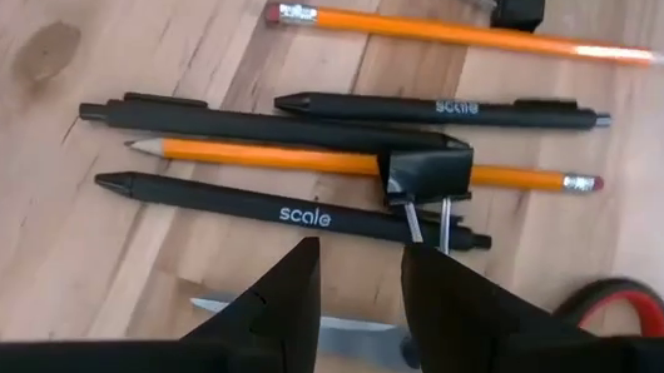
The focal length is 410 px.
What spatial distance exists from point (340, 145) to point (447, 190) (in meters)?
0.043

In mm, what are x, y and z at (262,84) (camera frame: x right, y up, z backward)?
(-27, 40, -158)

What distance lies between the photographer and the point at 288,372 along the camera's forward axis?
6.2 centimetres

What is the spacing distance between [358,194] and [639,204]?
12.6 cm

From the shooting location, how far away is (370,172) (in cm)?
15.5

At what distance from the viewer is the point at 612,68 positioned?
0.188 m

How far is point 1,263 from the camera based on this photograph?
5.17 inches

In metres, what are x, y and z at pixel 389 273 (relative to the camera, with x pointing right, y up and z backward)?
(0.021, -0.033, -0.154)

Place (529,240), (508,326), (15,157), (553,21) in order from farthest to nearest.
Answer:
(553,21), (529,240), (15,157), (508,326)

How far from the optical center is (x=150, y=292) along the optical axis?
138 millimetres

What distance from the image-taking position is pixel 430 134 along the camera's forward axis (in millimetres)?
155

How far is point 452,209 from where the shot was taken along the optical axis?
163 millimetres

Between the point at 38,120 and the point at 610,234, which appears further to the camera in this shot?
the point at 610,234

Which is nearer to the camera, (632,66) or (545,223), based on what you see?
(545,223)

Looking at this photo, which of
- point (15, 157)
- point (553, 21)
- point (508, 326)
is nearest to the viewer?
point (508, 326)

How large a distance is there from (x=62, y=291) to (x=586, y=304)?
0.630 feet

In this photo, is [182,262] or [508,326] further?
[182,262]

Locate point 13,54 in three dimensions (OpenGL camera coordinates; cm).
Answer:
(-11.5, 4.7, -14.3)

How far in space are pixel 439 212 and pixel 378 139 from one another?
36 millimetres

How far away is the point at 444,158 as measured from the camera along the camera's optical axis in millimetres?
148

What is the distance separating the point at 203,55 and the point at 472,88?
11.2cm

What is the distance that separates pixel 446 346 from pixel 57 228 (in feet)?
0.427

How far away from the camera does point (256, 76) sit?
158 mm
